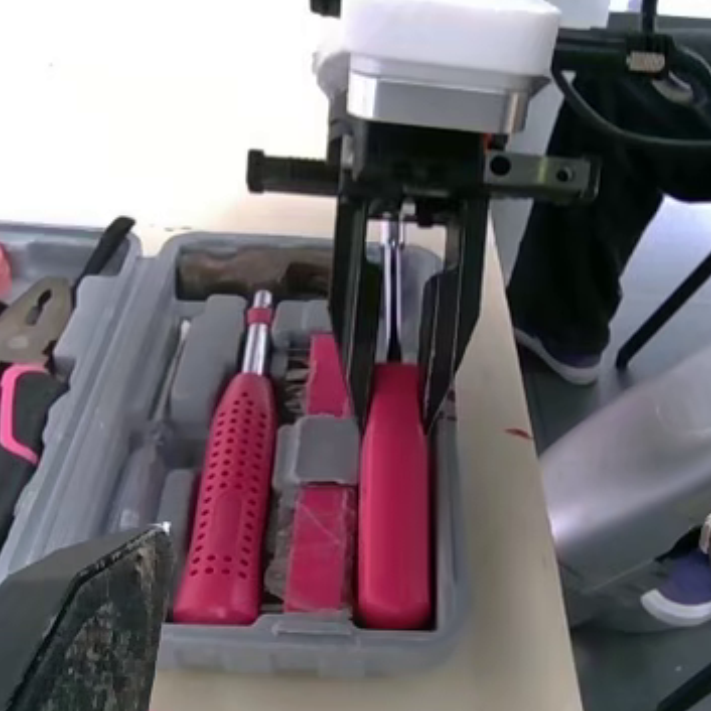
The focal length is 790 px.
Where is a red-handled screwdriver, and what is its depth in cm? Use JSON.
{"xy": [220, 583], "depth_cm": 21.5}
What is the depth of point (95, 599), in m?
0.076
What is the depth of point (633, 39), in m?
0.184
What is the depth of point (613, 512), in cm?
43.1
